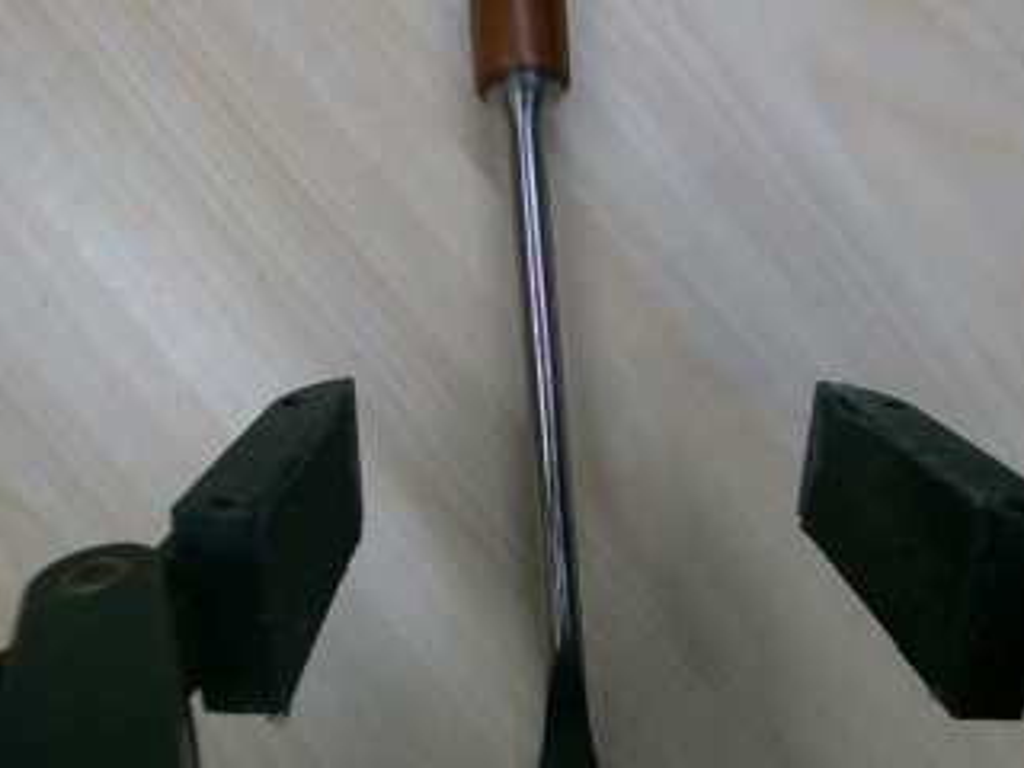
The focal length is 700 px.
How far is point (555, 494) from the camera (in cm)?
10.4
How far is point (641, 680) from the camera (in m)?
0.135
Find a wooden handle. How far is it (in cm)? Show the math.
Pixel: (539, 49)
Edge pixels: (476, 48), (565, 42)
Size in the image = √((565 − 476)² + (48 − 42)²) = 89 px
Actual size ≈ 1.6 cm
Depth = focal length × actual size / size in the image = 700 × 1.6 / 89 = 12.6 cm
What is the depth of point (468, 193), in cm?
13.6
